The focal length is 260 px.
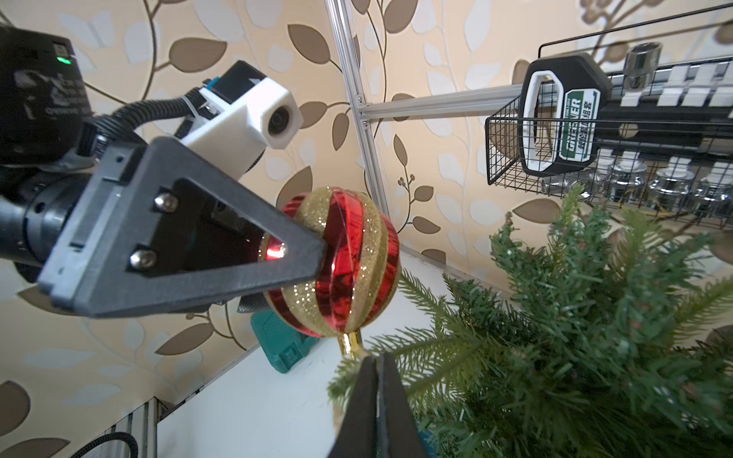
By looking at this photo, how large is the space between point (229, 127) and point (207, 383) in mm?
767

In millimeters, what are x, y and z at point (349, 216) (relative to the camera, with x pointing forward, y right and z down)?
(117, -10, -3)

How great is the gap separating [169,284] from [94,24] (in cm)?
59.4

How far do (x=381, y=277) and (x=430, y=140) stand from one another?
56.0 centimetres

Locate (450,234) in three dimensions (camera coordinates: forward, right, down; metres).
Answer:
(0.686, 0.209, 0.024)

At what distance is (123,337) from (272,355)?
0.32 m

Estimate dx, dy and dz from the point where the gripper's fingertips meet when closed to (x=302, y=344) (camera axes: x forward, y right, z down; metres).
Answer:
(0.497, -0.163, 0.208)

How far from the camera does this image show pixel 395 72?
0.63m

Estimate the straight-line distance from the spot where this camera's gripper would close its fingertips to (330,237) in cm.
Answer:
5.3

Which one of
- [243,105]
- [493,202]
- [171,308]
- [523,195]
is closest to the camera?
[171,308]

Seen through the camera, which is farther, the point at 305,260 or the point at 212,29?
the point at 212,29

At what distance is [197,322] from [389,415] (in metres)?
0.74

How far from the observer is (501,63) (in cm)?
43.6

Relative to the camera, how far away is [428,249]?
78.1 centimetres

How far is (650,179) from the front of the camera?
0.24 meters

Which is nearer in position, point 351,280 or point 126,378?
point 351,280

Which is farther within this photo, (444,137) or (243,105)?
(444,137)

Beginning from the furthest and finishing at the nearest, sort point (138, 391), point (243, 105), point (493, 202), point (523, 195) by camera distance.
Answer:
1. point (138, 391)
2. point (493, 202)
3. point (523, 195)
4. point (243, 105)

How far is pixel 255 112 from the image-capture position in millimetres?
154

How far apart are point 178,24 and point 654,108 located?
2.361 ft

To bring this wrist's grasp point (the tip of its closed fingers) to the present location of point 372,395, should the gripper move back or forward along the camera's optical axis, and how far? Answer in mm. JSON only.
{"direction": "back", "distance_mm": 23}

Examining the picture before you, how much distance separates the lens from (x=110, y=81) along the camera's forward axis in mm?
442

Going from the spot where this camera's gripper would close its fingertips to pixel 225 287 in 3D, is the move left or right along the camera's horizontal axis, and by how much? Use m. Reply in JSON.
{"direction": "left", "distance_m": 0.060}

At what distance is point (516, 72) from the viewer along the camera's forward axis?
0.42m

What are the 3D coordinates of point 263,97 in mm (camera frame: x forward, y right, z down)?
(155, -66, -72)

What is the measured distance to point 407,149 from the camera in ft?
2.26

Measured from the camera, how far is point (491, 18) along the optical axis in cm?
42.4
